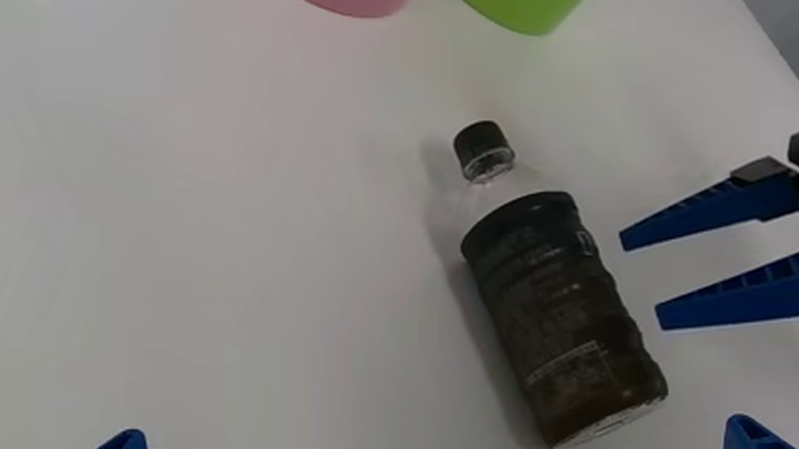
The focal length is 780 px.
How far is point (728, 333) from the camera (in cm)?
56.5
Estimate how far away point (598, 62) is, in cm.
68.3
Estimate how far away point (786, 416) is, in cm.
54.9
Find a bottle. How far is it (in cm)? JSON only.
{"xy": [566, 333], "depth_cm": 38.1}
